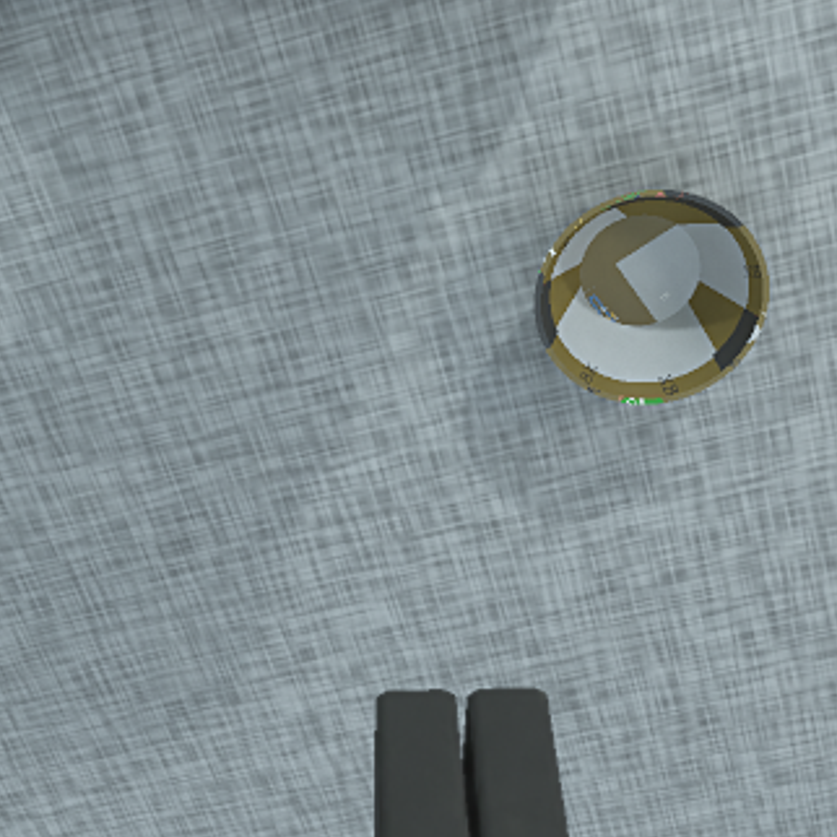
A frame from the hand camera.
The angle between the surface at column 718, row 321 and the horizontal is 59°.
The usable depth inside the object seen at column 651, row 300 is 28 mm.
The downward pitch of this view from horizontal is 62°.
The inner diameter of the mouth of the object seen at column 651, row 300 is 79 mm.
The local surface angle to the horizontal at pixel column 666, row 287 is 0°.
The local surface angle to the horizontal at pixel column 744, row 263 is 59°.
